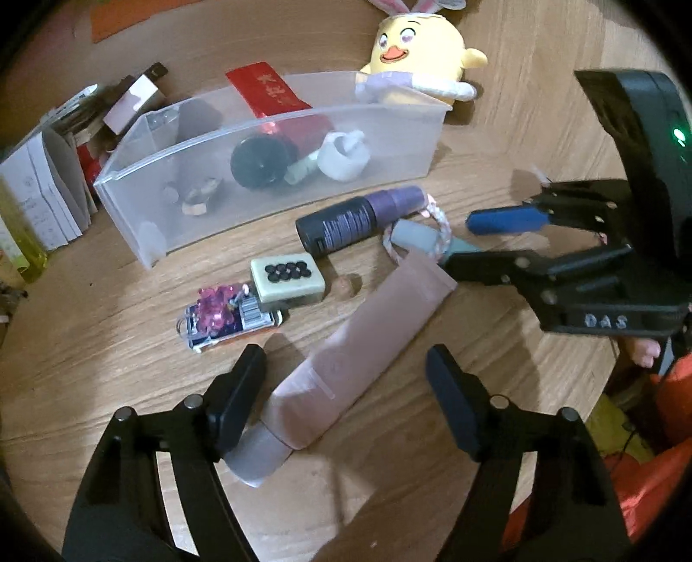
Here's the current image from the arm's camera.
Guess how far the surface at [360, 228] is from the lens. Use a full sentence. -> The distance between the lens and the surface at [360, 228] is 157 mm.
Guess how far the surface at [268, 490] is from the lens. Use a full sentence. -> The distance between the lens and the surface at [268, 490] is 85 mm.
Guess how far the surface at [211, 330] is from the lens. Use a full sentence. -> The distance between the lens and the surface at [211, 330] is 120 mm.
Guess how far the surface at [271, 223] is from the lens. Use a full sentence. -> The distance between the lens and the surface at [271, 223] is 185 mm.
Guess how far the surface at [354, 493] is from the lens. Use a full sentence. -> The distance between the lens and the surface at [354, 493] is 87 mm.
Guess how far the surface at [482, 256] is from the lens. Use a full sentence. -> The distance between the lens and the surface at [482, 256] is 130 mm.
